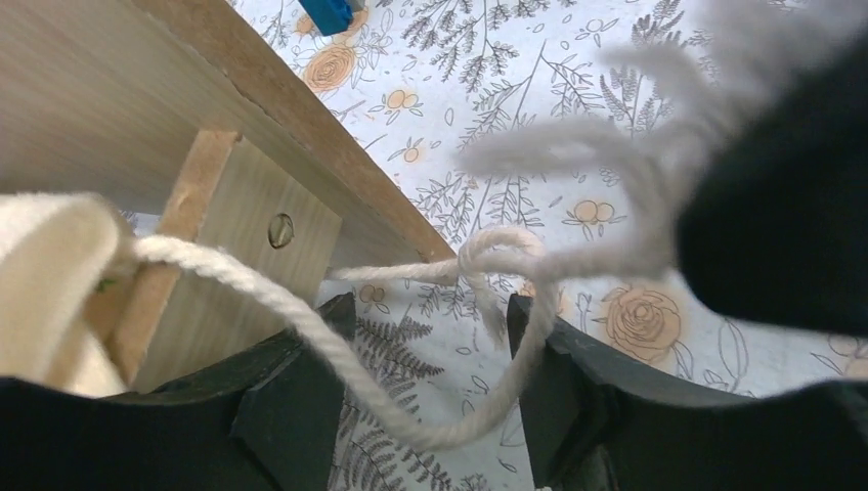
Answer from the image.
which way to nudge the arm for the small pale wooden block @ <190, 321>, left or right Left, I think.
